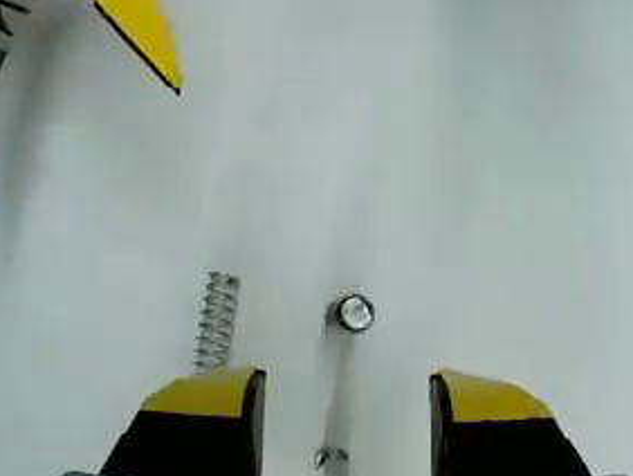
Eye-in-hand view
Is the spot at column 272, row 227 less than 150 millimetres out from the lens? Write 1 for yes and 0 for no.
0
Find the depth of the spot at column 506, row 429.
around 80 millimetres
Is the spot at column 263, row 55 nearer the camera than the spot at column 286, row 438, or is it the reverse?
the spot at column 286, row 438
